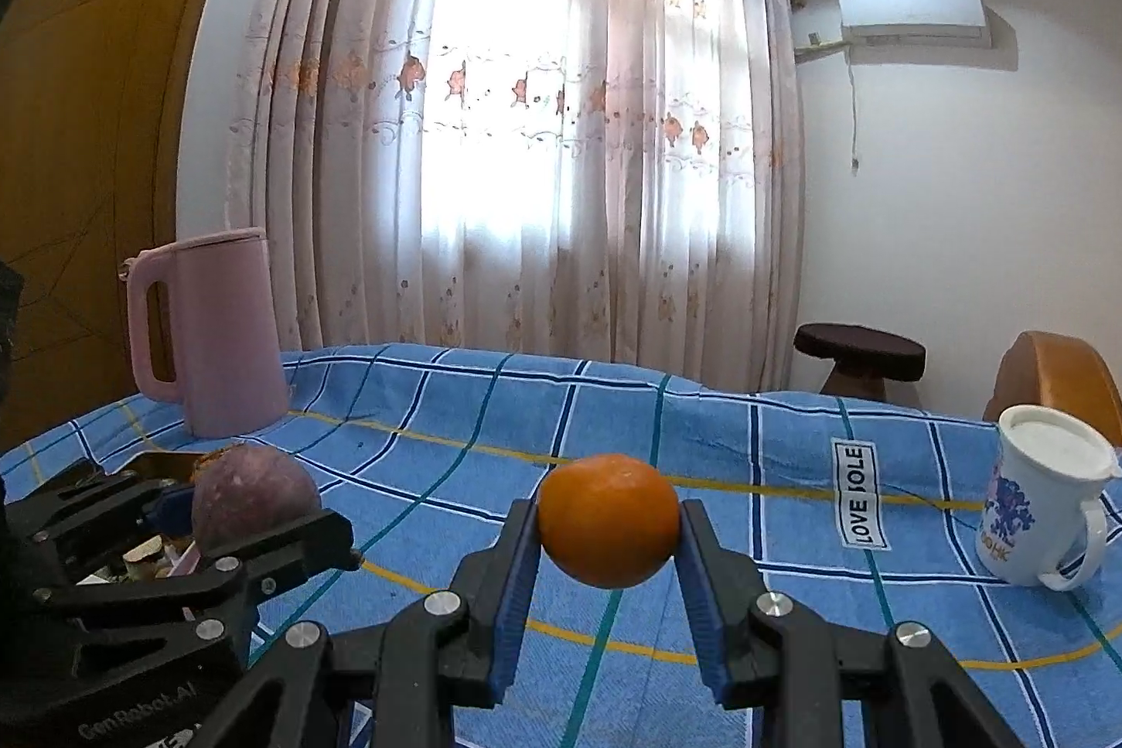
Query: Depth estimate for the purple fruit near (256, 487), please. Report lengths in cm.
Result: Maybe 11.3cm.
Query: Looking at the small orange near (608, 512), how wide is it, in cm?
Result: Something like 3.3cm.
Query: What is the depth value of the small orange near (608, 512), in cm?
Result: About 10.5cm from the camera.
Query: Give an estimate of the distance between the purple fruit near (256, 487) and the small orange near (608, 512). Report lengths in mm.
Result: It's about 105mm.
